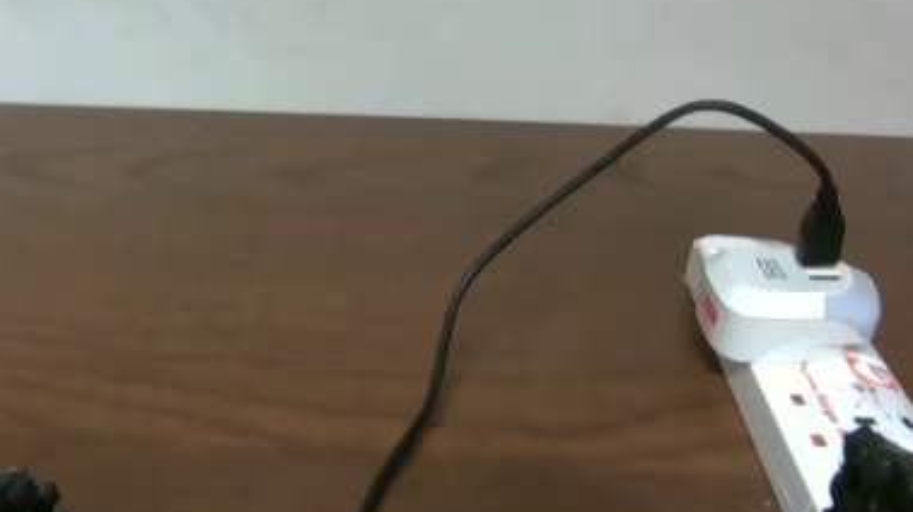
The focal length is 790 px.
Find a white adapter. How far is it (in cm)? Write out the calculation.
Location: (786, 315)
Endpoints: (750, 434), (892, 372)
Size in pixels = √((892 - 750)² + (434 - 372)²) = 155 px
Actual size ≈ 6.7 cm
Distance from the camera = focal length · actual size / size in pixels = 790 · 6.7 / 155 = 34.1 cm
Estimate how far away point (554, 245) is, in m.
0.462
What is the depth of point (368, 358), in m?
0.373
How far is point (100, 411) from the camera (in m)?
0.341
